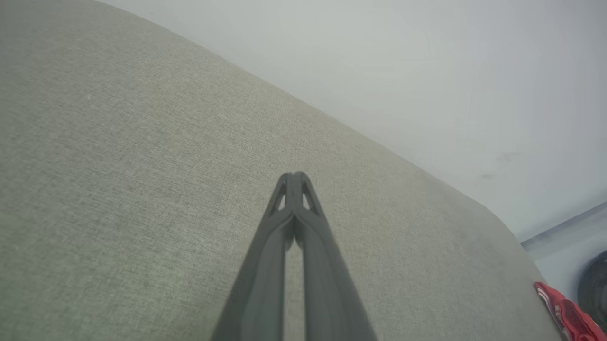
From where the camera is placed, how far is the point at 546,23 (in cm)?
50.5

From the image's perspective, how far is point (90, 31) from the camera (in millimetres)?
282

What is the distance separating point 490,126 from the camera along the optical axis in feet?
2.220

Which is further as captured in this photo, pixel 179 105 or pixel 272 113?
pixel 272 113

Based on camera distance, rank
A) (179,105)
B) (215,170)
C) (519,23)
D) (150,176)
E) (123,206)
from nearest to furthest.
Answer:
(123,206), (150,176), (215,170), (179,105), (519,23)

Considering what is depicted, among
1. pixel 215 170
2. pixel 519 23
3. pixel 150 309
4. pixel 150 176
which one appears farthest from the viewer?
pixel 519 23

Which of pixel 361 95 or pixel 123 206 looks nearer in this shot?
pixel 123 206

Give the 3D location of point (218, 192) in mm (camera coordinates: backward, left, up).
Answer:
(-211, 76, -26)

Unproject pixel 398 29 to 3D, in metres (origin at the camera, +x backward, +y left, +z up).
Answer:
(-0.543, -0.230, 0.319)

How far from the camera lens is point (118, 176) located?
0.176m

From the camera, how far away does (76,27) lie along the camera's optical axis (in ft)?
0.896

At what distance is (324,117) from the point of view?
1.454ft

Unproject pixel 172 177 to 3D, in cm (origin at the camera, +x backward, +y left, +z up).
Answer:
(-19.8, 11.1, -1.2)

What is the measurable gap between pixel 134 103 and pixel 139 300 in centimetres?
18.7

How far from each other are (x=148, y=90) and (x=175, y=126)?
2.40 inches

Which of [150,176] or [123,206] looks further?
[150,176]

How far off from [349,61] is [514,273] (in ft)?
1.870

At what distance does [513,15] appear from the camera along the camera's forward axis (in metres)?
0.503

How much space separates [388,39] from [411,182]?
360mm

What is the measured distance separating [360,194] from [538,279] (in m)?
0.476

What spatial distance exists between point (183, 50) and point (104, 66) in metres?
0.142

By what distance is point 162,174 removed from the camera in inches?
7.68

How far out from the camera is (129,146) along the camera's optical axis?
197 mm
